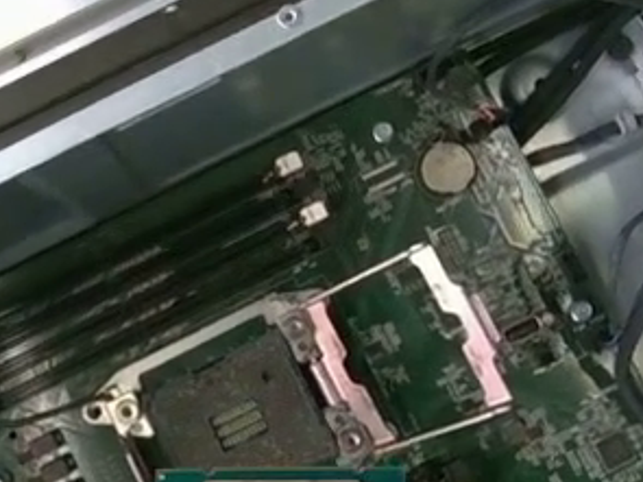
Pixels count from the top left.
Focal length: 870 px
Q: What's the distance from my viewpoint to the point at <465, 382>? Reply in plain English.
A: Looks like 33.2 centimetres.
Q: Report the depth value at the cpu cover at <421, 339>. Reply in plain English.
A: Around 33.2 centimetres.
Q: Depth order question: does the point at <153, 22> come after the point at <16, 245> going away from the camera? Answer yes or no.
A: No
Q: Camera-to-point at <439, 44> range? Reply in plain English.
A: 32.4 centimetres, roughly.
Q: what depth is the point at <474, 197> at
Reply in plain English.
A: 33.9 centimetres or so.
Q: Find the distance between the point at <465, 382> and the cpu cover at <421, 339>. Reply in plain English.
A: It's about 2.3 centimetres.
